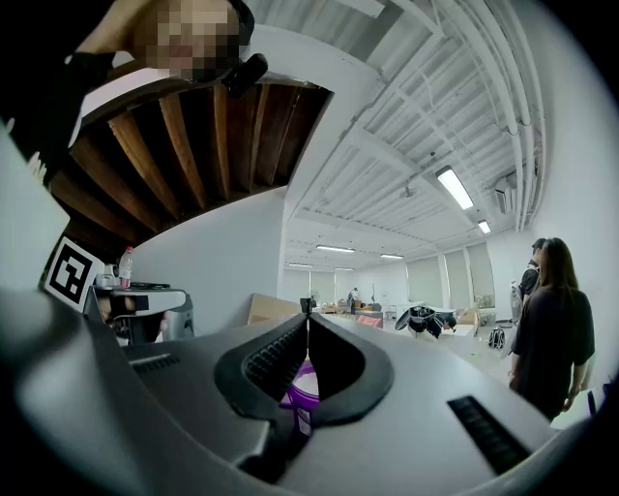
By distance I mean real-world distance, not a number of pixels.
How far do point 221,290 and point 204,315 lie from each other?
0.302 metres

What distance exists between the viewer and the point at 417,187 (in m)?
1.504

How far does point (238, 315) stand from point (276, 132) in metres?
1.708

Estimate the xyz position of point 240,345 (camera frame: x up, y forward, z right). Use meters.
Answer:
(-0.052, 0.062, -0.036)

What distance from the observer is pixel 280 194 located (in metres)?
1.855

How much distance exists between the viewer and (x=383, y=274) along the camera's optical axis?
5.063 meters

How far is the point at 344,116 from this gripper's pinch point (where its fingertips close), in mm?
1241

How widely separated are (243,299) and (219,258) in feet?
1.611

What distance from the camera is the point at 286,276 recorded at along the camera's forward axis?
18.732ft

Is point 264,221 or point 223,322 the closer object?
point 223,322

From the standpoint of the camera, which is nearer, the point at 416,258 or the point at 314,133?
the point at 314,133

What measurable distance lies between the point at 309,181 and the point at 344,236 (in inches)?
94.29

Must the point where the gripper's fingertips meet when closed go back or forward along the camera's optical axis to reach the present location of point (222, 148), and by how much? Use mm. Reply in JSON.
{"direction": "forward", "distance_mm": 778}

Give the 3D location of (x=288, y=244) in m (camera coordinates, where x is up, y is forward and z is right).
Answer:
(-0.050, 4.370, -0.659)

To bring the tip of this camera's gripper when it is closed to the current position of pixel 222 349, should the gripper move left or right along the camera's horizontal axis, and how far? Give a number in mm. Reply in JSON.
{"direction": "left", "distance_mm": 36}

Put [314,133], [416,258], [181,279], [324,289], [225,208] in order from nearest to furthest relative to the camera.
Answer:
[314,133]
[181,279]
[225,208]
[416,258]
[324,289]

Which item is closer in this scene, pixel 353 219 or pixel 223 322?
pixel 223 322

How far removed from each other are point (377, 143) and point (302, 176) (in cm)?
82.9

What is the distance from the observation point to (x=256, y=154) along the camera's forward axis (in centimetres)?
115.7

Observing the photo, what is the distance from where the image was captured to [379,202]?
2.236m

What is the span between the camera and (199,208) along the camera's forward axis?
129.6cm

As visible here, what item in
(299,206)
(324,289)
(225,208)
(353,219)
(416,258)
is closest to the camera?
(225,208)

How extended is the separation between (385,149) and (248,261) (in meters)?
1.786

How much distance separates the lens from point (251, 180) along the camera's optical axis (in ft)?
4.568

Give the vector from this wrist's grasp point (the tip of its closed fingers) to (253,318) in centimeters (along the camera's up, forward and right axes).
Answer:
(-64.1, 110.5, -51.5)

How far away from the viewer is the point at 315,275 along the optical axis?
5856mm

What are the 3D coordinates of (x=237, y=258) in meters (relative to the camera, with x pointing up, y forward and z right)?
(-0.160, 1.434, -0.765)
